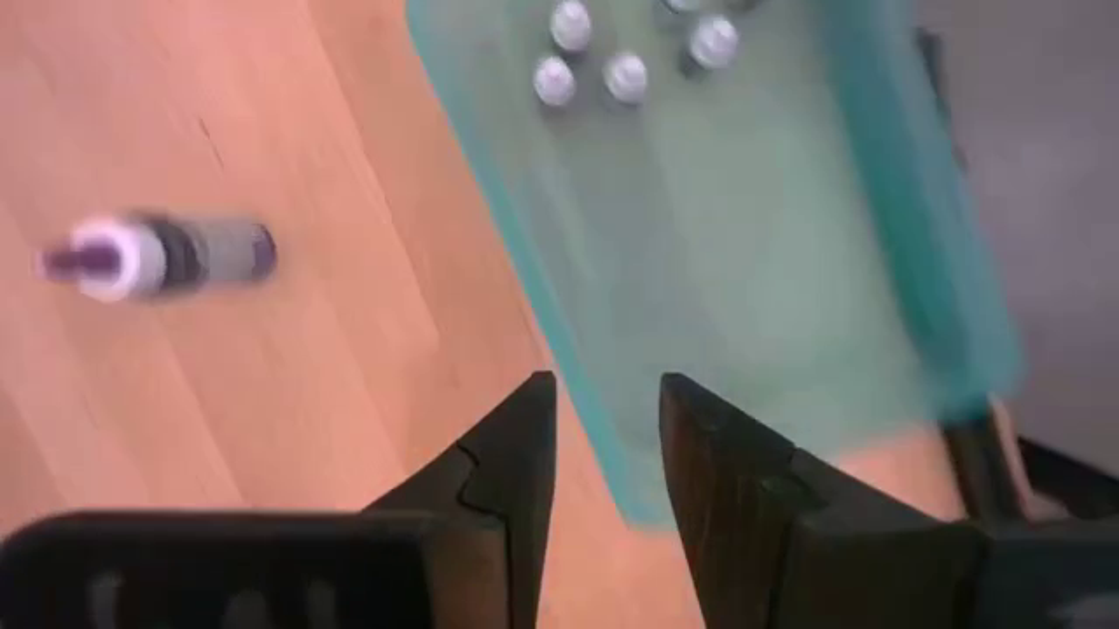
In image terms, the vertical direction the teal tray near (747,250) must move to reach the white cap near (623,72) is up.
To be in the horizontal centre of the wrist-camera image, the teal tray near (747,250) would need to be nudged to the left.
